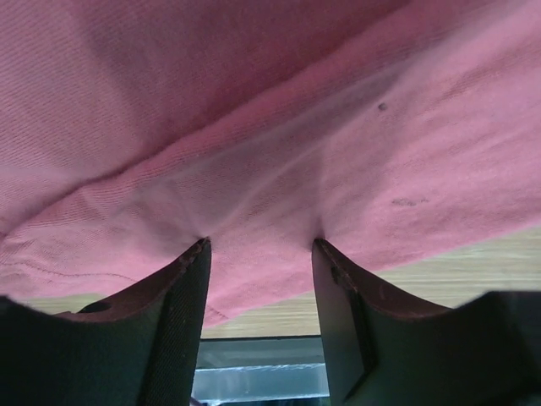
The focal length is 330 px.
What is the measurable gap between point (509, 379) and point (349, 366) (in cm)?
5.4

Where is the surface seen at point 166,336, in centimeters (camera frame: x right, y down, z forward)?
(-2.5, 3.1, 7.8)

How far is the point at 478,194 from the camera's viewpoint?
0.411 ft

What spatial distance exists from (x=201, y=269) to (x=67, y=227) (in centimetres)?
5.1

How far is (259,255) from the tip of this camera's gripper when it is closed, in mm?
6

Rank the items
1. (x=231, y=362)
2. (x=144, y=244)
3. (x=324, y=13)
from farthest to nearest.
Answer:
(x=231, y=362)
(x=144, y=244)
(x=324, y=13)

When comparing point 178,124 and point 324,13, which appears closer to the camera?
point 324,13

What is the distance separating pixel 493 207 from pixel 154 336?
0.431 ft

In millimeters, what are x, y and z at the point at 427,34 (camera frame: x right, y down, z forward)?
(34, -37, 71)

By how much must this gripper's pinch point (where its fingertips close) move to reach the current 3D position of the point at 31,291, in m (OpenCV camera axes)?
(-0.116, 0.025, 0.013)

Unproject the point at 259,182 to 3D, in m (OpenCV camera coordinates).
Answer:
(-0.004, -0.007, 0.109)

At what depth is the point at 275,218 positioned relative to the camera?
0.431 feet

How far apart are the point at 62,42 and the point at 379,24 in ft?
0.229

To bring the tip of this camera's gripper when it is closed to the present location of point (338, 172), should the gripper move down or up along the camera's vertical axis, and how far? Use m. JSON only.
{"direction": "up", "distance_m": 0.029}

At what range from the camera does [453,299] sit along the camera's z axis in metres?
0.247

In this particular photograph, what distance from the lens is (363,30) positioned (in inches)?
2.92

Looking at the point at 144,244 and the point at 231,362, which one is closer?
the point at 144,244

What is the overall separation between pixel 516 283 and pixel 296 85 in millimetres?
236

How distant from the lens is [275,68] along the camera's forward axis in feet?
0.264

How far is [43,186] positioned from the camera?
109mm

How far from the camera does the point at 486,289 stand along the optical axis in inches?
9.21

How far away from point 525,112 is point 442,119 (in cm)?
2.3

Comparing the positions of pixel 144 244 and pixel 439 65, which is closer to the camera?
pixel 439 65

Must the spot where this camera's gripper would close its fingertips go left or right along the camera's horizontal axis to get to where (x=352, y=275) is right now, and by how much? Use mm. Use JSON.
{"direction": "right", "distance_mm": 28}

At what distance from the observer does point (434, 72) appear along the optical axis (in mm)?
82

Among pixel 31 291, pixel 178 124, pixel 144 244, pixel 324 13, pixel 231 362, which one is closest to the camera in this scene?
pixel 324 13

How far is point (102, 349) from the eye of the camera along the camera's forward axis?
5.0 centimetres
